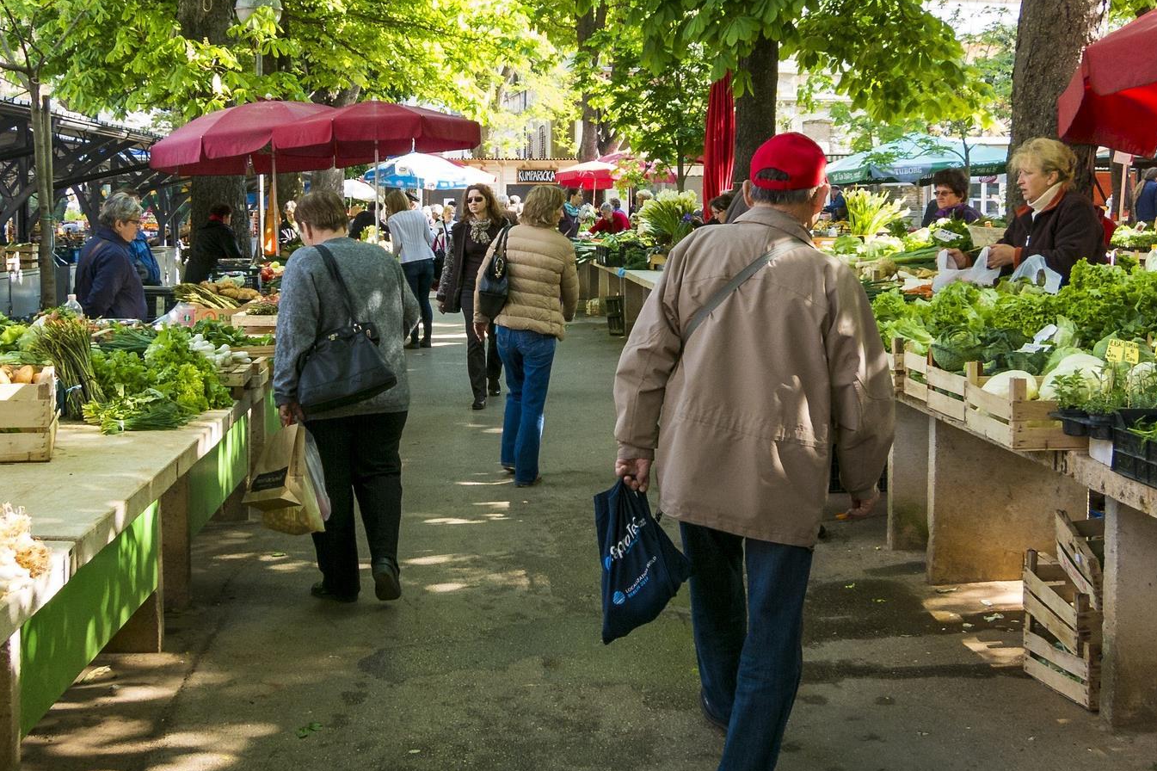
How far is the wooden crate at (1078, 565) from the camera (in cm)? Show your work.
Edges: (1095, 519), (1095, 609)
Real span ≈ 32.0 cm
Span in the image = 609 - 519 = 90 px
Focal length ≈ 1460 px
Distance = focal length × real span / span in the image = 1460 × 32.0 / 90 = 519.1 cm
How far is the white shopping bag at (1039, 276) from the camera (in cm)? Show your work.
Edges: (1014, 269), (1062, 282)
Real span ≈ 23.4 cm
Span in the image = √((1062 - 1014)² + (282 - 269)²) = 50 px
Distance = focal length × real span / span in the image = 1460 × 23.4 / 50 = 683.3 cm
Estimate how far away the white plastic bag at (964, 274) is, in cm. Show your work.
Edges: (933, 280), (1000, 272)
Real span ≈ 35.4 cm
Span in the image = √((1000 - 933)² + (280 - 272)²) = 67 px
Distance = focal length × real span / span in the image = 1460 × 35.4 / 67 = 771.4 cm
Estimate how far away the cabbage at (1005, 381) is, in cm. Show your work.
Edges: (982, 386), (1037, 390)
Real span ≈ 20.2 cm
Span in the image = √((1037 - 982)² + (390 - 386)²) = 55 px
Distance = focal length × real span / span in the image = 1460 × 20.2 / 55 = 536.2 cm
